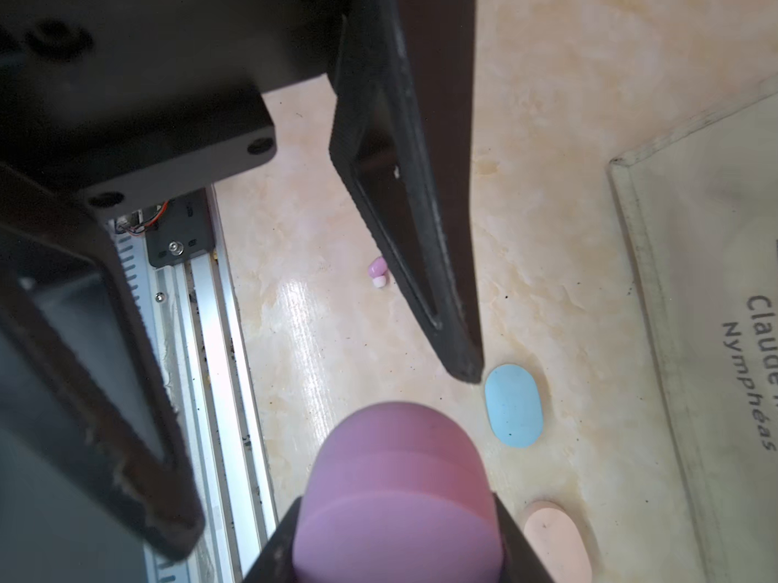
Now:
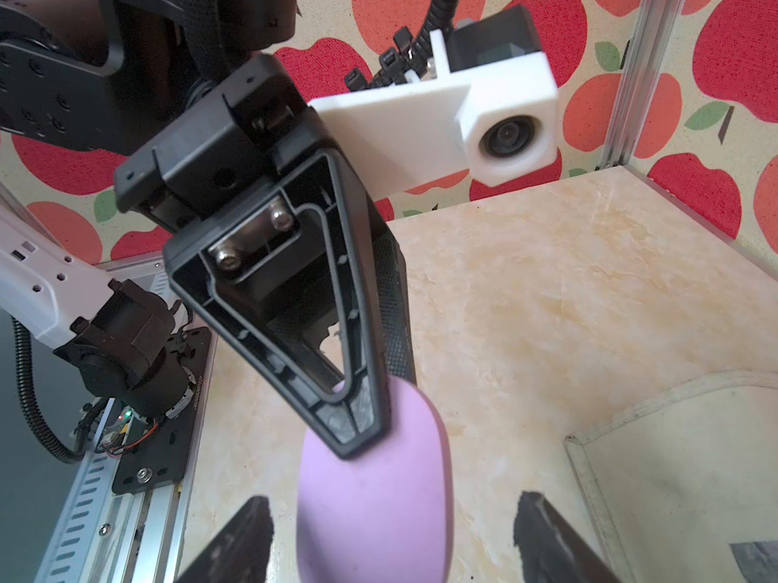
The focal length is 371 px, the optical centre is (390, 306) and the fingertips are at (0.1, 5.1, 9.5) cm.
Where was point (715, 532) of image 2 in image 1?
[765, 230]
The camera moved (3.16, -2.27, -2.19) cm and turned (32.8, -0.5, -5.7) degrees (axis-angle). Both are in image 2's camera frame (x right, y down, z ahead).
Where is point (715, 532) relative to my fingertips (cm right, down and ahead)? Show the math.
Same point in image 1: (765, 230)
Lens distortion: small
Without the rotation = (765, 230) rotated by (-32.8, 0.5, 5.7) degrees = (798, 494)
Parallax in x = 798 − 715 = 83 px
Pixels from centre = 798 − 390 = 408 px
Depth = (focal length × move right − pixels from centre × move ahead) ÷ parallax = (371 × 3.16 − 408 × (-2.19)) ÷ 83 = (1172.36 − (-893.52)) ÷ 83 = 2065.88 ÷ 83 = 24.9 cm
Right of the camera ≈ 21.9 cm
Down from the camera ≈ 14.3 cm
From the fingertips = (right, down, depth) − fingertips = (21.9, 14.3, 24.9) − (0.1, 5.1, 9.5) = (21.8, 9.2, 15.4) cm
If I closed now, would that point be between the fingertips? no
